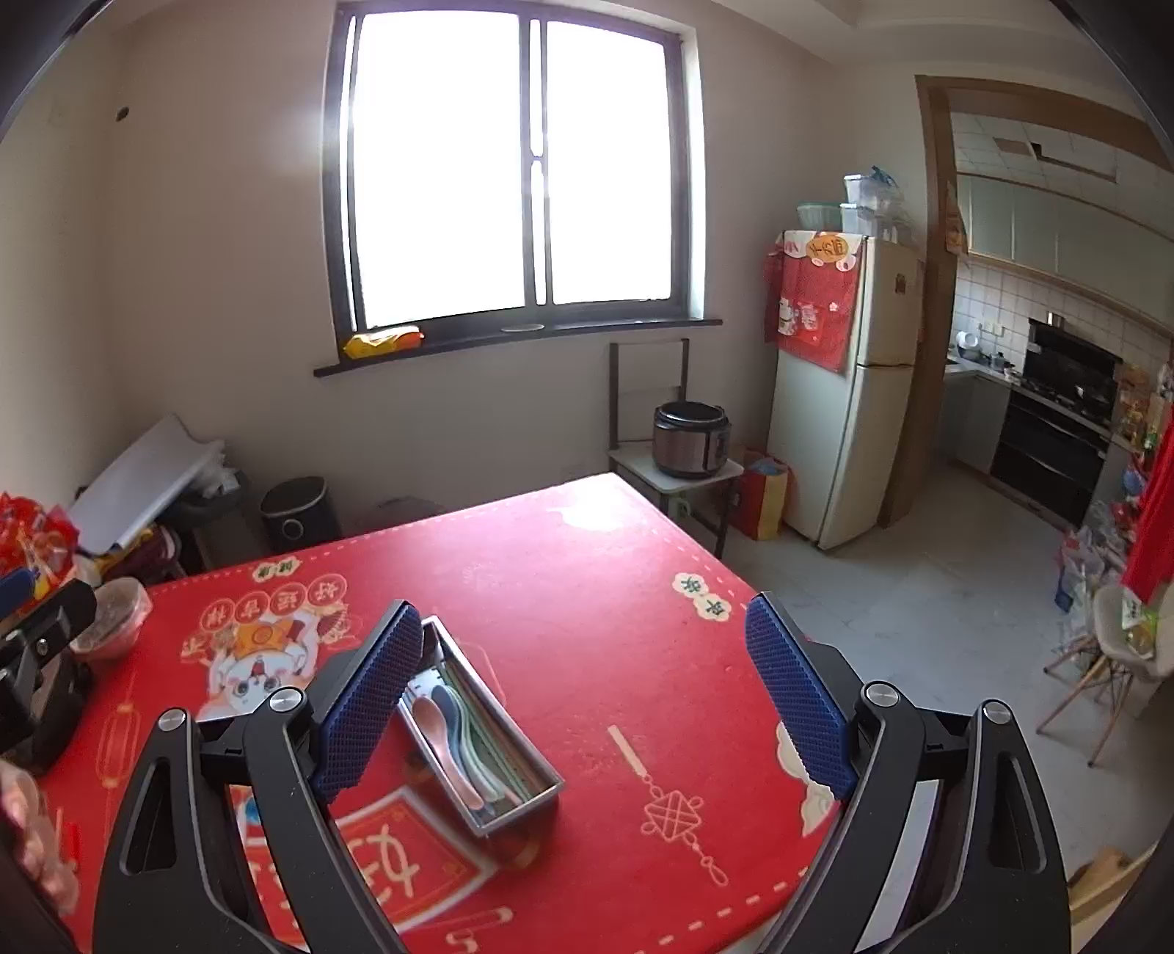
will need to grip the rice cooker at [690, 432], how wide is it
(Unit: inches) That'd be about 10.5 inches.
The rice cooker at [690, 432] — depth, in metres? Maybe 1.451 metres.
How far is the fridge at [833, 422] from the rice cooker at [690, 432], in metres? 0.693 metres
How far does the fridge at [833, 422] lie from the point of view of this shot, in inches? It's about 63.8 inches away.
